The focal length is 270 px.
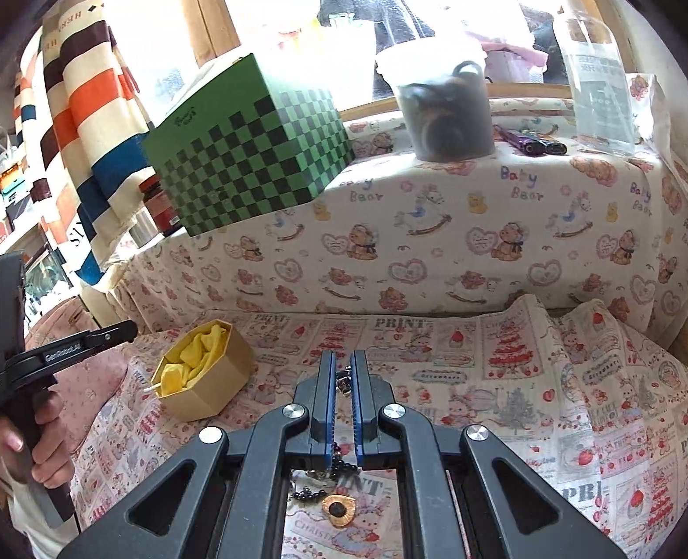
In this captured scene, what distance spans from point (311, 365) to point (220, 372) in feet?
0.298

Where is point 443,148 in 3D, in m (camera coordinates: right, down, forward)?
(0.081, -0.107, 0.191)

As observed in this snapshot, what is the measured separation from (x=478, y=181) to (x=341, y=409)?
0.211 m

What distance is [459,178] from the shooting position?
0.594ft

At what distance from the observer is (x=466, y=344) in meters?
0.222

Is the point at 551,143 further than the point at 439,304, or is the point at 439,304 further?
the point at 439,304

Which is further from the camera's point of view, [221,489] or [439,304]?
[439,304]

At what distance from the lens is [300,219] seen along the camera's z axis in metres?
0.248

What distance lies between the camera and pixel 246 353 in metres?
0.271

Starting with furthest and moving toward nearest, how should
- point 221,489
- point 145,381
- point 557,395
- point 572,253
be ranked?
point 145,381 → point 572,253 → point 557,395 → point 221,489

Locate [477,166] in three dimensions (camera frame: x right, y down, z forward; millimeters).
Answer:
(101, -87, 174)

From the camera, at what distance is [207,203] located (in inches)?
9.40

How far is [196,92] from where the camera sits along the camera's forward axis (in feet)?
0.527

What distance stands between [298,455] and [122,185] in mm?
455

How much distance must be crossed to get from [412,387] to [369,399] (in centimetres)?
13.6

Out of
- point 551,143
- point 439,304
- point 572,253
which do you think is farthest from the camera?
point 439,304

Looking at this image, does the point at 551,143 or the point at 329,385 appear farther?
the point at 551,143

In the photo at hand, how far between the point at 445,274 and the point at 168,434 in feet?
1.080

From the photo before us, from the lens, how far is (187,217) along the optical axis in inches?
10.23

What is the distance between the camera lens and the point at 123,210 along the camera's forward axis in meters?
0.315

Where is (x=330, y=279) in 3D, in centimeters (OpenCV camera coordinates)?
(-1.4, 0.0, 28.8)

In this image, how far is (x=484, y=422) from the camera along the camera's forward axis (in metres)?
0.154

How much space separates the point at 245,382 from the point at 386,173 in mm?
237
